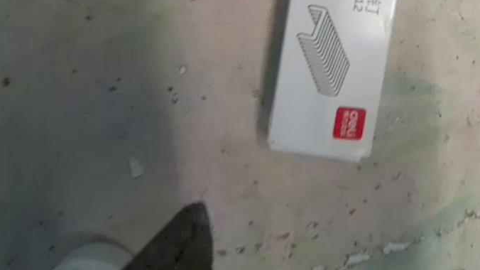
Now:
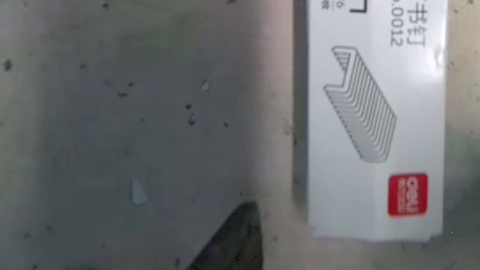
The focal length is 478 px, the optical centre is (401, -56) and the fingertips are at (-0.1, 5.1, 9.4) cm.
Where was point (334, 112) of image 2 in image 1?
[303, 55]
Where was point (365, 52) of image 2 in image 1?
[333, 12]
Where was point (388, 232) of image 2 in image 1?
[332, 151]
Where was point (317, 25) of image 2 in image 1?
out of view
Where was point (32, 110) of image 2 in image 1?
[32, 115]
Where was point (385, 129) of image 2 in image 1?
[340, 71]
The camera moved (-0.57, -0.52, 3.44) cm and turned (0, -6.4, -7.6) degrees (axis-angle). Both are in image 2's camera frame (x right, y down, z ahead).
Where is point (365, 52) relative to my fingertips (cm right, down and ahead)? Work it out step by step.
Match in image 1: (333, 12)
Lens distortion: small
Corrected for the turn = (333, 12) rotated by (0, 6.4, 7.6) degrees = (378, 5)
Parallax in y = 5 − 52 = -47 px
Pixels from centre = 5 − (-56) = 61 px
Depth = (focal length × move down − pixels from centre × move ahead) / parallax = (478 × (-0.52) − 61 × 3.44) / (-47) = (-248.56 − 209.84) / (-47) = -458.4 / (-47) = 9.8 cm
Right of the camera = (x − centre x) × depth / focal length = (365 − 401) × 9.8 / 478 = -0.7 cm
Down from the camera = (y − centre y) × depth / focal length = (52 − (-56)) × 9.8 / 478 = 2.2 cm
From the fingertips = (right, down, depth) − fingertips = (-0.7, 2.2, 9.8) − (-0.1, 5.1, 9.4) = (-0.6, -2.9, 0.4) cm
Between the fingers? no
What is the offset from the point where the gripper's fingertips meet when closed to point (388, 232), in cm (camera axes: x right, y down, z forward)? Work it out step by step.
Match in image 1: (332, 151)
Lens distortion: small
Corrected for the turn = (332, 151) rotated by (0, 6.4, 7.6) degrees = (359, 141)
Parallax in y = 141 − 232 = -91 px
Pixels from centre = 141 − (-56) = 197 px
Depth = (focal length × move down − pixels from centre × move ahead) / parallax = (478 × (-0.52) − 197 × 3.44) / (-91) = (-248.56 − 677.68) / (-91) = -926.24 / (-91) = 10.2 cm
Right of the camera ≈ -0.3 cm
Down from the camera ≈ 5.7 cm
From the fingertips = (right, down, depth) − fingertips = (-0.3, 5.7, 10.2) − (-0.1, 5.1, 9.4) = (-0.2, 0.6, 0.8) cm
Between the fingers? yes
